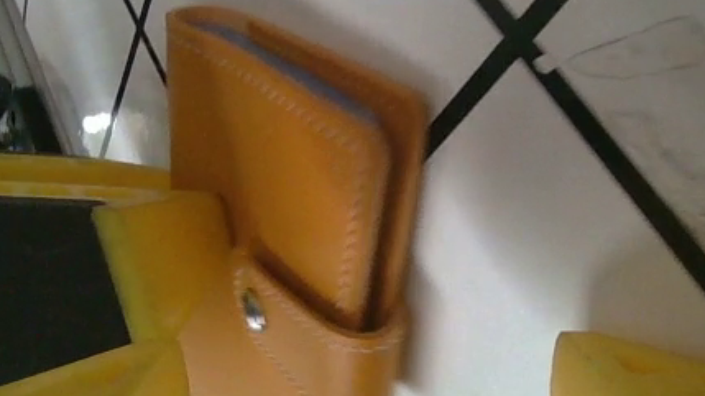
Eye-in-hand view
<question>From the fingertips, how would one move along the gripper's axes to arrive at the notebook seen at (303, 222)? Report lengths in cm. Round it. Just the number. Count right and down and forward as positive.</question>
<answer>(-1, 0, 3)</answer>
